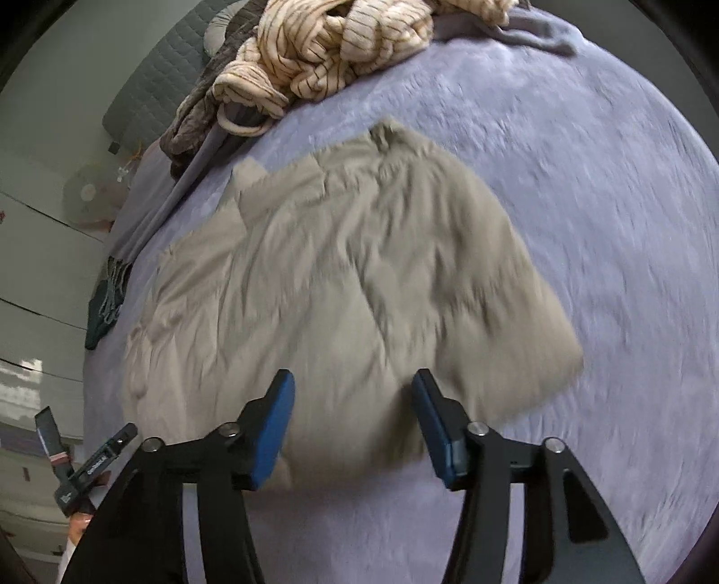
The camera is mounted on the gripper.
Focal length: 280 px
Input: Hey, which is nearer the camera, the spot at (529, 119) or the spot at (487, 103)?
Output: spot at (529, 119)
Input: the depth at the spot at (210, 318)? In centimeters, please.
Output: 19.2
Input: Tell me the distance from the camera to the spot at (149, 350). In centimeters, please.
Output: 24.2
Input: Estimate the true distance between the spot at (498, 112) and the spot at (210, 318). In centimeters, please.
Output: 33.6
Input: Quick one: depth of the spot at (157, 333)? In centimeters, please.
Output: 23.5
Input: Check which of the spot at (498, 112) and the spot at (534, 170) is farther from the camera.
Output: spot at (498, 112)
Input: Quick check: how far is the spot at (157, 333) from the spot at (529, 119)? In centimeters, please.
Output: 44.2
